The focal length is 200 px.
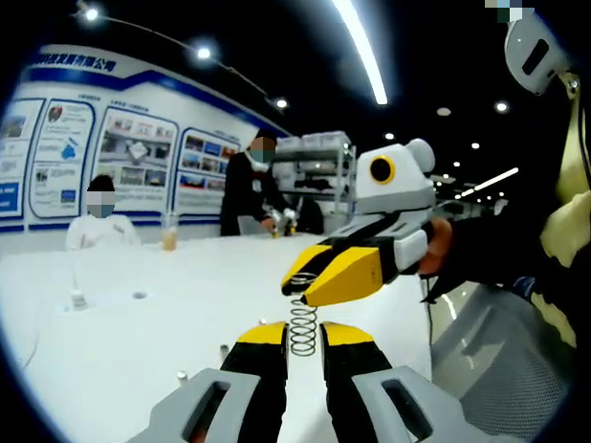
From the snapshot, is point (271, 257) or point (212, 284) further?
point (271, 257)

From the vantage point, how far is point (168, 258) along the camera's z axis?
2.251 ft

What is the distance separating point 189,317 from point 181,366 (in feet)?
0.48

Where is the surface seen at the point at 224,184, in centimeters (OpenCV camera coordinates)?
(-96.9, -51.0, 260.9)

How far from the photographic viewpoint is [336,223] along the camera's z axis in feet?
8.09

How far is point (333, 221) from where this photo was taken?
8.152ft

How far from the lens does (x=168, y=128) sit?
1.77 meters

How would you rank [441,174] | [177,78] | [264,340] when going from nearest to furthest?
1. [264,340]
2. [177,78]
3. [441,174]

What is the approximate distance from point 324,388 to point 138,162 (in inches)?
89.95

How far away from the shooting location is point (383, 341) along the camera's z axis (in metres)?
0.31

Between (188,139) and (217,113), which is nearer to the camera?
(188,139)

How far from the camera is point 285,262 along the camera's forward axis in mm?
851

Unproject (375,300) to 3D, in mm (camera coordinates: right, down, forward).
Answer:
(221, 219, 500)

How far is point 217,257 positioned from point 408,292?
74.3 cm

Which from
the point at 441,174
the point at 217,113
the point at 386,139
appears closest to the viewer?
the point at 217,113

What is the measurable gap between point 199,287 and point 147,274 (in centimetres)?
20.1

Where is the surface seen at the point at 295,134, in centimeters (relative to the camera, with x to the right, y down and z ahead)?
(-1.7, -175.0, 381.3)

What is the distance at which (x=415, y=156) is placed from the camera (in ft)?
0.55

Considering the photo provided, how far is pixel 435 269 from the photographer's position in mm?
190

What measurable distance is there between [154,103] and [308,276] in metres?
2.46

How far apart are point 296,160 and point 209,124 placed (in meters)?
1.44

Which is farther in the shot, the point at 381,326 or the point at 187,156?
the point at 187,156

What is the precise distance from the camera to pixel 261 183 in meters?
1.56
